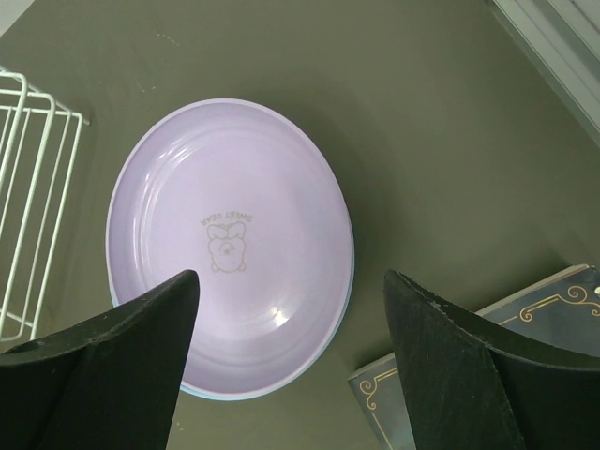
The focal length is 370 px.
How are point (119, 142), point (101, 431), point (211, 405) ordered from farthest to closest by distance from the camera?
point (119, 142), point (211, 405), point (101, 431)

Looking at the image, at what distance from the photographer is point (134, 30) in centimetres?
33.7

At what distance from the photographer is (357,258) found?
247 millimetres

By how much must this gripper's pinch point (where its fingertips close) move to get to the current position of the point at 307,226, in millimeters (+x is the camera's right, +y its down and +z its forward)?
(8, -21, 95)

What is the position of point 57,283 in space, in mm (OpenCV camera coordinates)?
(-231, 53, 346)

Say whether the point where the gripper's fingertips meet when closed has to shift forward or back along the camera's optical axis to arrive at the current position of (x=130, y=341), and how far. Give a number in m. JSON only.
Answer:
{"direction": "back", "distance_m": 0.062}

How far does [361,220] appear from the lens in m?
0.248

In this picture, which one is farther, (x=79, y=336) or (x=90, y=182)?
(x=90, y=182)

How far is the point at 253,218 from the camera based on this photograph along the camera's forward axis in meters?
0.260

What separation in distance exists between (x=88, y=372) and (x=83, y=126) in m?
0.351

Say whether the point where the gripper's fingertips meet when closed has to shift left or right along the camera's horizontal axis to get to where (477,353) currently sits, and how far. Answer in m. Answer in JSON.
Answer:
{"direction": "right", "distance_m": 0.039}

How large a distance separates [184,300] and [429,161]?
17.8 centimetres

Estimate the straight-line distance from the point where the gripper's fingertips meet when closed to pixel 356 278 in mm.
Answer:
107

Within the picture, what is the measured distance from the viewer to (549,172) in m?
0.211

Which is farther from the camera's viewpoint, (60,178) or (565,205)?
(60,178)

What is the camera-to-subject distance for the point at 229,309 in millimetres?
264

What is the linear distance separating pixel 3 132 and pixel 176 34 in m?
0.234

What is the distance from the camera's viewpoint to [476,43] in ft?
0.758

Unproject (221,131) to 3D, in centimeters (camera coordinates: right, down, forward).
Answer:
(-5.5, -6.8, 26.0)

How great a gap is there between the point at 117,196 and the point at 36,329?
17.6 cm

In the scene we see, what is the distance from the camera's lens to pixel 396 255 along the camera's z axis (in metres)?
0.238

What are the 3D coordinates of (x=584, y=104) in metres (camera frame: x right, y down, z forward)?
(0.164, -0.071, 0.209)

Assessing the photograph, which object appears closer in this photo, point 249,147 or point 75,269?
point 249,147

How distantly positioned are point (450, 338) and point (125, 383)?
0.077 metres

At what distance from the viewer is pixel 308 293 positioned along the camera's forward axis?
0.788 ft

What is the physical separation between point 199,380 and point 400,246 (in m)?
0.164

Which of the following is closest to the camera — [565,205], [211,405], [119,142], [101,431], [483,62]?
[101,431]
